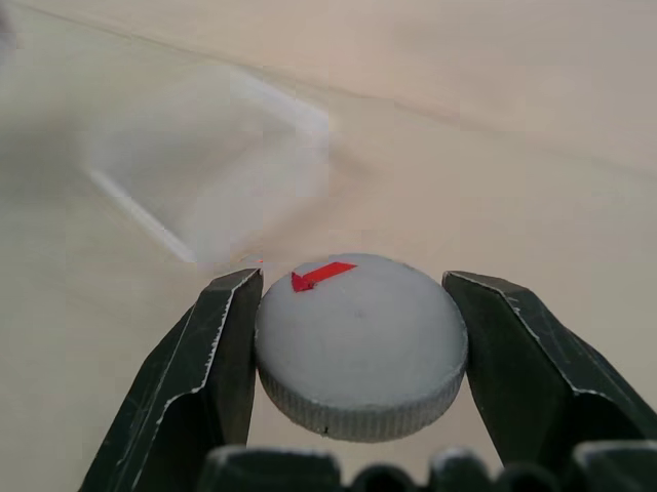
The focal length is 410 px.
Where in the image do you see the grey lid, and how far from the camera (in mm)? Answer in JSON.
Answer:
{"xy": [359, 347], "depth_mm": 77}

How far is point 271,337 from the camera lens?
0.275 feet

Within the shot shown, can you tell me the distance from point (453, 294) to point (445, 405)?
1.09 inches

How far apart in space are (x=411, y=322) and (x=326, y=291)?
0.02m

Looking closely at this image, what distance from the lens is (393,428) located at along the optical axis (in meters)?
0.07

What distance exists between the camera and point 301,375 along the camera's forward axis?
0.246 feet

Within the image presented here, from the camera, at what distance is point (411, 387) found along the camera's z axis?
7.1 centimetres

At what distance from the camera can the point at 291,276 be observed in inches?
3.88

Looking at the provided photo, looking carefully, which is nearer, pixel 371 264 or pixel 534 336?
pixel 534 336

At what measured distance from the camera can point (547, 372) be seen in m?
0.06

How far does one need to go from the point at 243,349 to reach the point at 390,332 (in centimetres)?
2.9

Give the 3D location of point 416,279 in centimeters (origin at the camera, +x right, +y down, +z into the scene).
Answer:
(2.3, 0.9, 9.6)

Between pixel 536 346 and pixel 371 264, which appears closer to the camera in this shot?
pixel 536 346

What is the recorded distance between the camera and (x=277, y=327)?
86 mm

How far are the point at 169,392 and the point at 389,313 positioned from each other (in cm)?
4.5

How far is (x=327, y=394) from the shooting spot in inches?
2.80

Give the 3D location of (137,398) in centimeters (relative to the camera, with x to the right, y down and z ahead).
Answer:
(-2.7, 2.3, 6.0)
